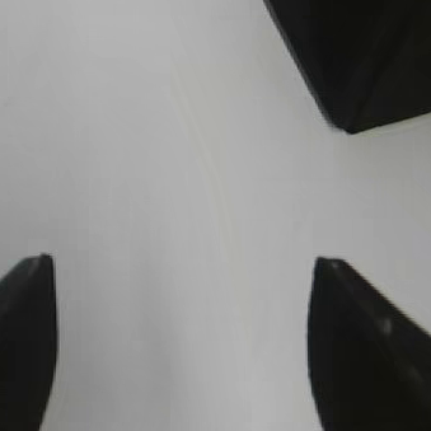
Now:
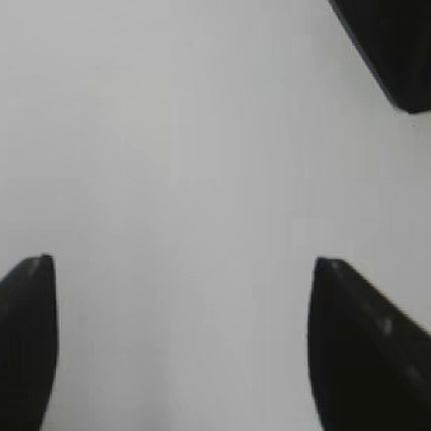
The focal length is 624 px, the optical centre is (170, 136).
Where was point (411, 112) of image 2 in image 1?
[348, 132]
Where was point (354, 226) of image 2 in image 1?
[285, 286]
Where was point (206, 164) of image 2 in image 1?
[118, 221]
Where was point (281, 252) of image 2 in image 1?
[205, 327]
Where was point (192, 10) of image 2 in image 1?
[95, 9]
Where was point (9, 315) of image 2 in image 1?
on the gripper
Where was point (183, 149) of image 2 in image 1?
[91, 203]
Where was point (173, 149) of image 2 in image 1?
[79, 204]
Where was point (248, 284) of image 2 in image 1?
[168, 371]
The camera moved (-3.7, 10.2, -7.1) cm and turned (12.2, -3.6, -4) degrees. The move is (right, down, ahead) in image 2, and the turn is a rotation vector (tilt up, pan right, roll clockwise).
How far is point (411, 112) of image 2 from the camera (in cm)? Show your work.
Match in image 1: (348, 132)
Lens distortion: small
With the camera's turn undone = (348, 132) rotated by (-12.2, 3.6, 4) degrees = (391, 283)
Disparity in y = 283 - 112 = 171 px
Pixels from centre = 283 - 136 = 147 px
Depth = (focal length * move down - pixels from centre * move ahead) / disparity = (624 * 10.2 - 147 * (-7.1)) / 171 = (6364.8 - (-1043.7)) / 171 = 7408.5 / 171 = 43.3 cm
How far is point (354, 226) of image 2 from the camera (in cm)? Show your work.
Match in image 1: (285, 286)
Lens distortion: small
With the camera's turn undone = (285, 286) rotated by (-12.2, 3.6, 4) degrees = (321, 450)
Disparity in y = 450 - 226 = 224 px
Pixels from centre = 450 - 136 = 314 px
Depth = (focal length * move down - pixels from centre * move ahead) / disparity = (624 * 10.2 - 314 * (-7.1)) / 224 = (6364.8 - (-2229.4)) / 224 = 8594.2 / 224 = 38.4 cm
